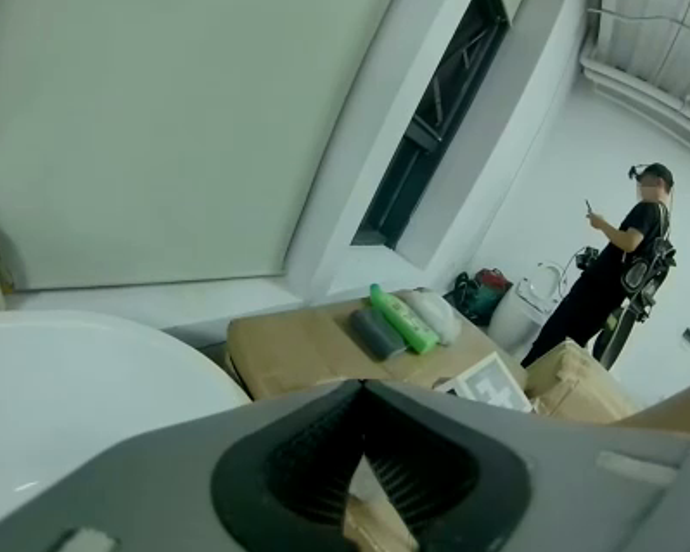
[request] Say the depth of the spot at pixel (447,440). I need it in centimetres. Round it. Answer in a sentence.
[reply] Measured from the camera, the spot at pixel (447,440) is 6 cm away.
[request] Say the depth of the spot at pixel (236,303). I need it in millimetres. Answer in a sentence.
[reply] The spot at pixel (236,303) has a depth from the camera of 674 mm.
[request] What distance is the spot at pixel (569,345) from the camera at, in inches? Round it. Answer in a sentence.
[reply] Measured from the camera, the spot at pixel (569,345) is 29 in away.
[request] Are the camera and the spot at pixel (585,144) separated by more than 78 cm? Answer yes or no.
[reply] Yes
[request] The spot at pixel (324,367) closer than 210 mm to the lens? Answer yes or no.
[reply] No
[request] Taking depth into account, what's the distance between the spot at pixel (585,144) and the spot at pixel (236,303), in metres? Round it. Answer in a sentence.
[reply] The estimated distance from the spot at pixel (236,303) to the spot at pixel (585,144) is 3.02 m.
